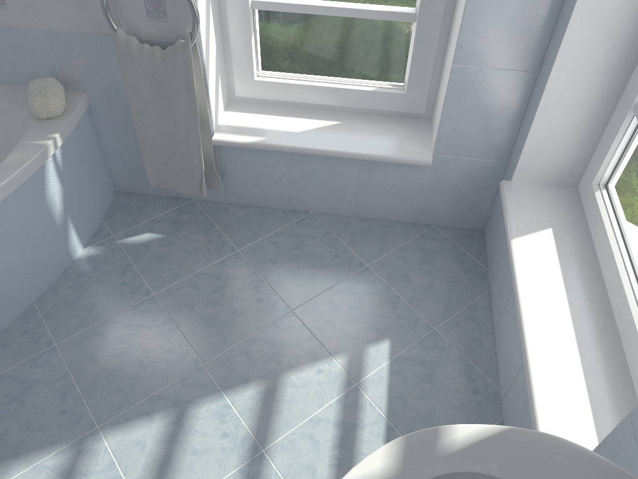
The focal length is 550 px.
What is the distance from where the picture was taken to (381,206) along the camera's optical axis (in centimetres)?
208

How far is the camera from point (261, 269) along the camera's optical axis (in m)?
1.95

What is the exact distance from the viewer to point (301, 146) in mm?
1892

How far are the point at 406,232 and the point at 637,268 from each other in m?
0.88

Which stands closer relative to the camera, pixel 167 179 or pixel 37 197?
pixel 37 197

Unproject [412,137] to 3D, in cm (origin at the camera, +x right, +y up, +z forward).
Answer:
(33, 36, 194)

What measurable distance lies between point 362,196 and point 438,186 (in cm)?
28

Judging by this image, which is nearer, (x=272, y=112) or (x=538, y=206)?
(x=538, y=206)

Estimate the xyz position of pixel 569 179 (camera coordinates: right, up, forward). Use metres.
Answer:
(0.80, 0.19, 1.76)

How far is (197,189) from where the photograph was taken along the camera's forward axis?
2027 millimetres

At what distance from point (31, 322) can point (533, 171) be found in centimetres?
168

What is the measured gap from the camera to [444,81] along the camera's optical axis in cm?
176

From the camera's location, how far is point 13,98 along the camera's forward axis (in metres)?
1.85

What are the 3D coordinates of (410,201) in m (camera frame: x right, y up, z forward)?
(0.34, 0.14, 2.04)

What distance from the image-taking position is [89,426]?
155cm

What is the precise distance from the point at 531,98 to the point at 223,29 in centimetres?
103

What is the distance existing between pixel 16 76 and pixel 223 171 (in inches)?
29.9

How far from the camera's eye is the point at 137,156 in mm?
2062

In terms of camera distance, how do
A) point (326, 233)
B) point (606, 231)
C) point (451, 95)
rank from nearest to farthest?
1. point (606, 231)
2. point (451, 95)
3. point (326, 233)

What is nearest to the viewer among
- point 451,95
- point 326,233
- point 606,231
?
point 606,231

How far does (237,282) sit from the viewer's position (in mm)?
1909

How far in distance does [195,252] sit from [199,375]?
50 cm

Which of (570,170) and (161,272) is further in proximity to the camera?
(161,272)
